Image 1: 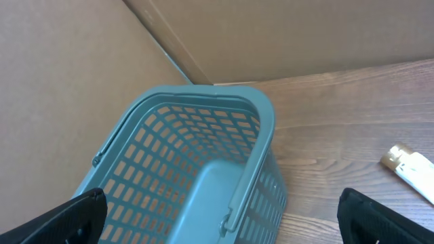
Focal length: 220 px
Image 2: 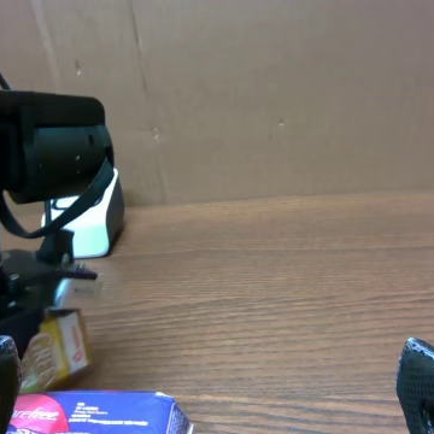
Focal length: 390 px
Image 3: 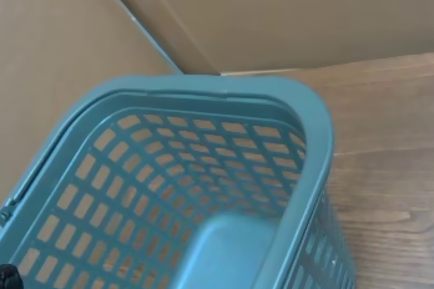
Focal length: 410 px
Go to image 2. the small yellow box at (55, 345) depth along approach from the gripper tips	15.6cm
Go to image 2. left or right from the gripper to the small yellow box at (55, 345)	Left
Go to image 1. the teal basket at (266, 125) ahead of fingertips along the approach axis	15.3cm
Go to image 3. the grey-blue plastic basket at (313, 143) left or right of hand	Right
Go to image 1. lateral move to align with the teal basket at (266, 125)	Right 5.6cm
